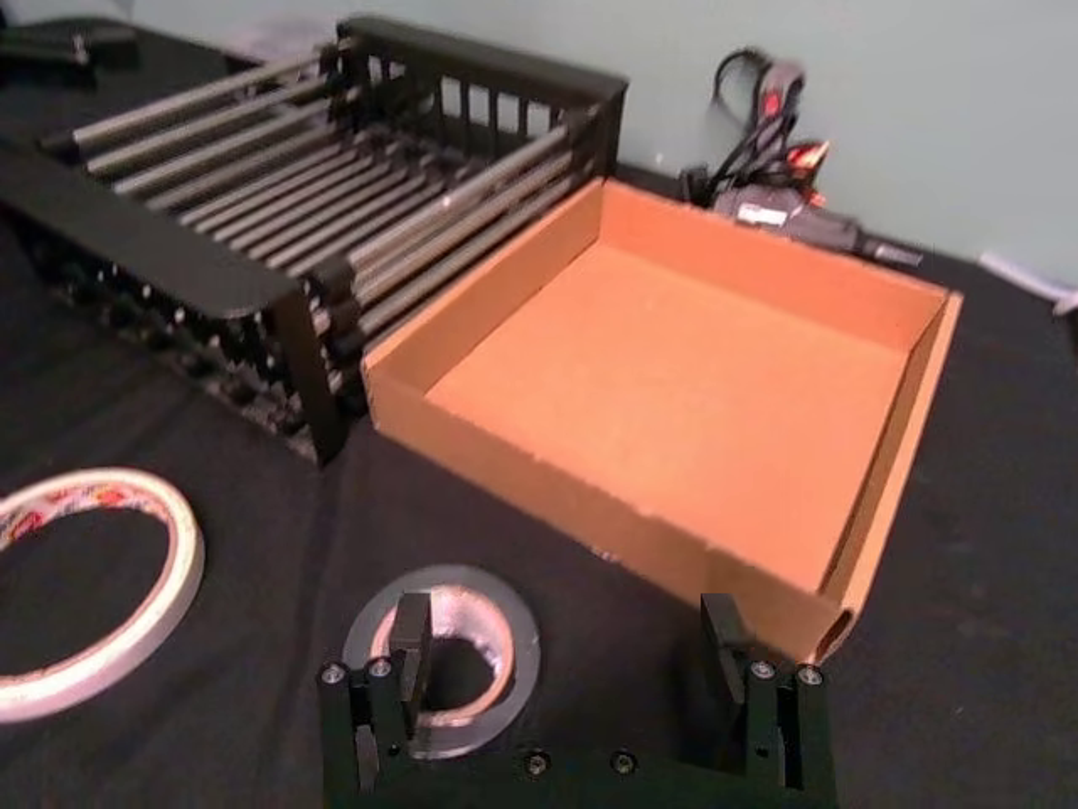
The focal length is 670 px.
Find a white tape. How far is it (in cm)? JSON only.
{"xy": [31, 695], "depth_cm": 20.3}
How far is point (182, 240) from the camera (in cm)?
24.4
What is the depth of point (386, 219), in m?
0.40
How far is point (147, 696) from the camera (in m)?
0.21
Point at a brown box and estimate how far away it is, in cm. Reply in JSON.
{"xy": [691, 388], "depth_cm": 32.1}
